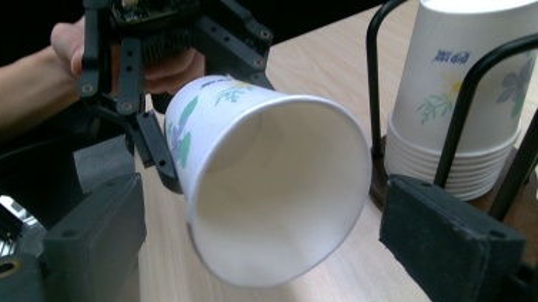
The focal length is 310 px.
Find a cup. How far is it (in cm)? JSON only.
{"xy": [270, 150], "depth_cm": 15.2}
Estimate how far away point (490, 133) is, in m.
0.171
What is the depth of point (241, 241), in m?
0.126
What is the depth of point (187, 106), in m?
0.126
